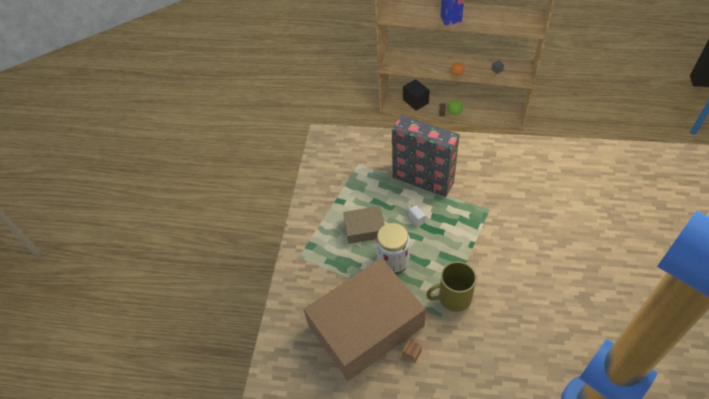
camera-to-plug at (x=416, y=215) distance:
4.9 feet
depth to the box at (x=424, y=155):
4.9 feet
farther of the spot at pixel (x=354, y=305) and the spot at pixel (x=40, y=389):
The spot at pixel (x=40, y=389)
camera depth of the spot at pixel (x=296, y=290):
4.7 feet
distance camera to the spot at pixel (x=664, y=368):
4.1 feet
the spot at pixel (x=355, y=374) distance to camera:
4.2 feet
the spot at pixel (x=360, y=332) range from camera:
4.1 feet
